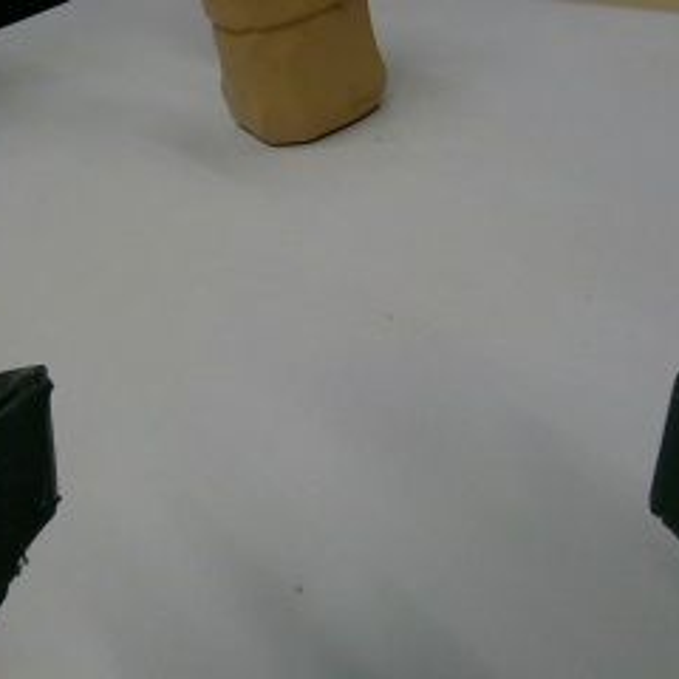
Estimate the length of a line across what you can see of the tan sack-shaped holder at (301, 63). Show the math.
True size: about 7.9 cm
Edge pixels: (224, 72), (383, 72)
Size in the image = 383 - 224 = 159 px
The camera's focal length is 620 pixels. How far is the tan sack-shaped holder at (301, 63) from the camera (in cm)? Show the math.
Distance from the camera = focal length * true size / size in the image = 620 * 7.9 / 159 = 30.8 cm
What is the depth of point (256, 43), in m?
0.28
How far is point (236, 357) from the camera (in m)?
0.21
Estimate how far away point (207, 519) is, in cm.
16.9
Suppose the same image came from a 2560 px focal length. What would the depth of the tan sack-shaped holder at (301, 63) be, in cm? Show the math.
Distance from the camera = focal length * true size / size in the image = 2560 * 7.9 / 159 = 127.2 cm
